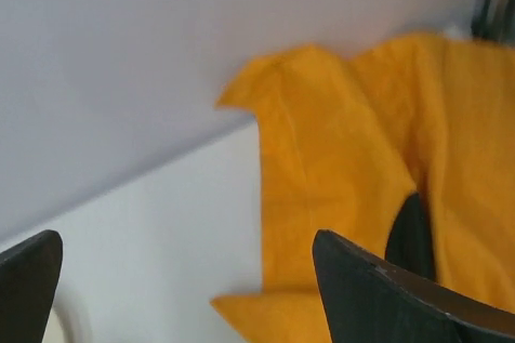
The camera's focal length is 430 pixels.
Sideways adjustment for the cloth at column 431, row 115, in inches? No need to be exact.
8in right.
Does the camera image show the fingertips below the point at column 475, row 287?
No.
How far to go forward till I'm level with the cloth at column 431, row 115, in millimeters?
200mm.
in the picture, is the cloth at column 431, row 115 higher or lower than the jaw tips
Higher.
